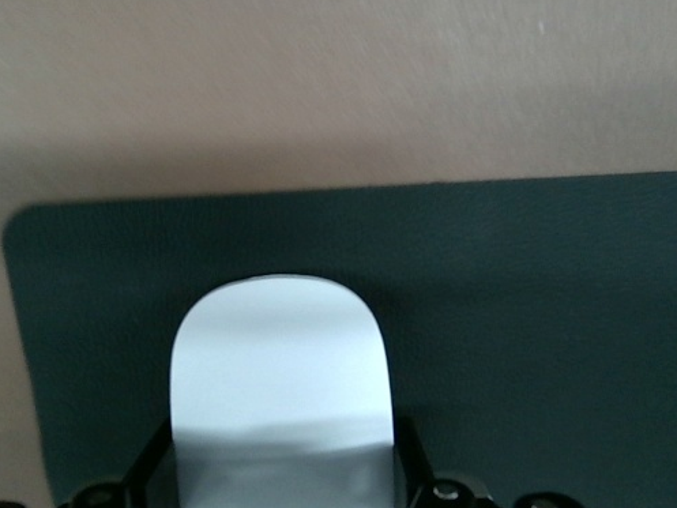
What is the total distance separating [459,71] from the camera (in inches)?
5.37

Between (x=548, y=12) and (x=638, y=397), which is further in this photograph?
(x=638, y=397)

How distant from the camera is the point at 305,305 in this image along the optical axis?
14.3 centimetres

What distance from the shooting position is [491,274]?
153 millimetres

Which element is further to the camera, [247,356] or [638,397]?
[638,397]

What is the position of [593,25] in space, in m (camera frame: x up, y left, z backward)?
(0.059, -0.066, -0.136)

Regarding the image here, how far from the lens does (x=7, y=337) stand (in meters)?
0.14

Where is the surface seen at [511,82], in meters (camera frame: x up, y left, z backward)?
(0.045, -0.045, -0.138)

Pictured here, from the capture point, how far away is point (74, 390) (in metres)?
0.15

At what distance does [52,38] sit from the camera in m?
0.12

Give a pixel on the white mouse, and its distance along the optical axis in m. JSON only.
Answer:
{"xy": [282, 371], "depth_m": 0.144}

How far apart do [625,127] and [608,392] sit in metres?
0.08

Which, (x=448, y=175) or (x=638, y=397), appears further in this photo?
(x=638, y=397)

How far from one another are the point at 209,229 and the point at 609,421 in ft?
0.45

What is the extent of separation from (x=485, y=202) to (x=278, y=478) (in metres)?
0.10

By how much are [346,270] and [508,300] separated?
0.05 meters

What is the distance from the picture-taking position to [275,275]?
0.477ft

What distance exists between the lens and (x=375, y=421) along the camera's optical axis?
147mm
